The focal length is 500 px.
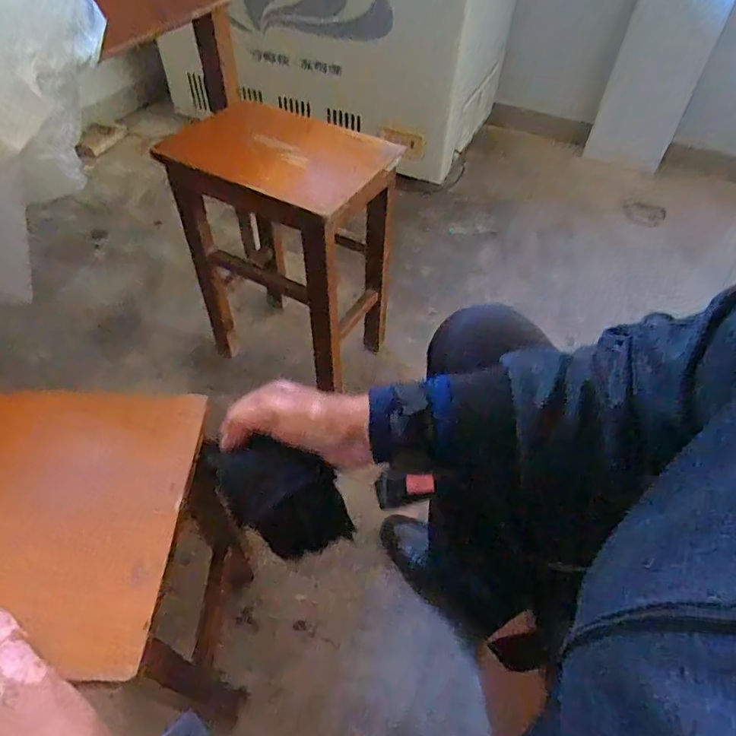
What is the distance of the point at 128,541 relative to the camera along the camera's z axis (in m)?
0.39

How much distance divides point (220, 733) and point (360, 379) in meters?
0.74

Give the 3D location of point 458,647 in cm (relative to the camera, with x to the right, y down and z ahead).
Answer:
(13.9, 42.9, 76.3)

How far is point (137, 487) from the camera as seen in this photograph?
16.55 inches

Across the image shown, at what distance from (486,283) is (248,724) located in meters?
1.20

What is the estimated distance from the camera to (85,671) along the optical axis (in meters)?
0.33

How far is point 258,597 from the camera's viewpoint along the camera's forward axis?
0.80 metres

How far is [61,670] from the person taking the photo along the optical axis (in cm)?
32.9

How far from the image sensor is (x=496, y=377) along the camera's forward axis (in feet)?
1.40

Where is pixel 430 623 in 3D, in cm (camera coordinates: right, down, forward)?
(9.9, 40.3, 78.6)

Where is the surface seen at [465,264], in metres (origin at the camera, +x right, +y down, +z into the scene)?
(0.298, -0.317, 1.520)

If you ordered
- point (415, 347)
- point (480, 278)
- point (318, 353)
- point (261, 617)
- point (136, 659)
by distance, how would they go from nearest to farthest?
point (136, 659) < point (261, 617) < point (318, 353) < point (415, 347) < point (480, 278)

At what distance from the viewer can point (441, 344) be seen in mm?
599

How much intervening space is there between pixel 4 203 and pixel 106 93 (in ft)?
4.84

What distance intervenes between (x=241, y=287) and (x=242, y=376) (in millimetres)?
211

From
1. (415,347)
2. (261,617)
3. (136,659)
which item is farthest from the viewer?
(415,347)

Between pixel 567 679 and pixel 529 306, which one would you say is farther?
pixel 529 306

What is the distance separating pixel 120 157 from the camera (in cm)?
175.1

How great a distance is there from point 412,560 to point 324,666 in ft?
0.68

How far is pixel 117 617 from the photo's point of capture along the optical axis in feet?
1.16

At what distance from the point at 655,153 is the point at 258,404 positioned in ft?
6.15

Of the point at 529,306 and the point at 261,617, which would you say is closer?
the point at 261,617

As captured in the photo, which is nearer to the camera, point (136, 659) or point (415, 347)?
point (136, 659)
